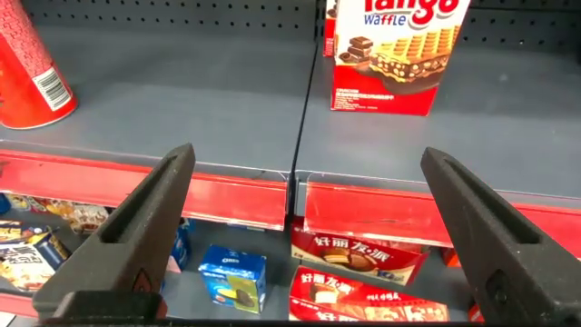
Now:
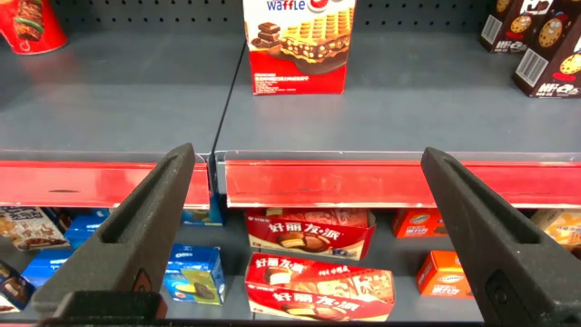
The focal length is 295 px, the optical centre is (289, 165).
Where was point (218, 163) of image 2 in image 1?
[299, 183]
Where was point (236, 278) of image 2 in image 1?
[275, 287]
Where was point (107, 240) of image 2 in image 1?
on the gripper
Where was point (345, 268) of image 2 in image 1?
[395, 295]
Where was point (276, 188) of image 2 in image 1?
[358, 216]
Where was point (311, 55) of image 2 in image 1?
[402, 74]
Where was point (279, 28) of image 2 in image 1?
[372, 43]
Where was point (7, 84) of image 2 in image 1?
[90, 81]
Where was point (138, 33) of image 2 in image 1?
[208, 35]
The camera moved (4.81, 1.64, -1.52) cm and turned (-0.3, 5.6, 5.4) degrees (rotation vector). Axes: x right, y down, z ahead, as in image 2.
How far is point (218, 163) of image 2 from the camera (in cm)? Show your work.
Match in image 1: (299, 183)
Lens distortion: small
Corrected for the turn = (299, 183) rotated by (0.3, -5.6, -5.4) degrees = (272, 182)
Shift in x = 272 - 218 = 54 px
Pixels from centre = 272 - 289 = -17 px
Depth = (focal length * move right - pixels from centre * move ahead) / shift = (295 * 4.81 - (-17) * (-1.52)) / 54 = (1418.95 - 25.84) / 54 = 1393.11 / 54 = 25.8 cm
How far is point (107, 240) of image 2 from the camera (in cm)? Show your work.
Match in image 1: it moves with the camera, so can't triangulate
Depth ~ 7.5 cm
